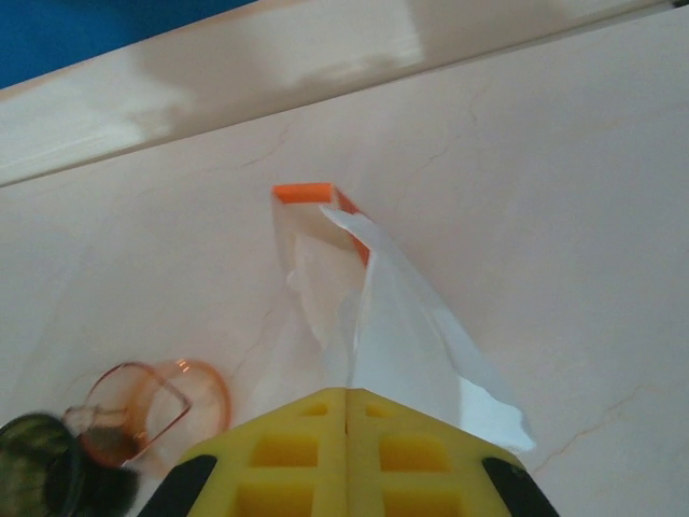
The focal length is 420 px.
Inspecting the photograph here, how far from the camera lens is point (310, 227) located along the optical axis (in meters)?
0.311

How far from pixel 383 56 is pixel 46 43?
0.356m

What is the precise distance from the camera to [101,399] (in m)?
0.421

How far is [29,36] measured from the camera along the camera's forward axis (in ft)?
1.377

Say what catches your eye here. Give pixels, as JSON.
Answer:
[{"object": "white coffee filter", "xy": [404, 324]}]

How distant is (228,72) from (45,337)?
1.207 feet

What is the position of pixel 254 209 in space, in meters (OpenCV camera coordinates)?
(-0.098, -0.055, 0.473)

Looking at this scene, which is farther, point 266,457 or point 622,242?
point 622,242

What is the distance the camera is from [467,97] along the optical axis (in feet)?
1.512

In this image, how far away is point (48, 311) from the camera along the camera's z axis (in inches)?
19.29

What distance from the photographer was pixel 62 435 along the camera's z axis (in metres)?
0.360

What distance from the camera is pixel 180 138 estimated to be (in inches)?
22.22

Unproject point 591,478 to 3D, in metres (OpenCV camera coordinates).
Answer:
(0.179, 0.159, 0.302)

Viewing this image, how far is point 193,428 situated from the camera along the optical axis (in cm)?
39.1

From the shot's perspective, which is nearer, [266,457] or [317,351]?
[266,457]

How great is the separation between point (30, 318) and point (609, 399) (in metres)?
0.598

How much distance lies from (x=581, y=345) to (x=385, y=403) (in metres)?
0.317
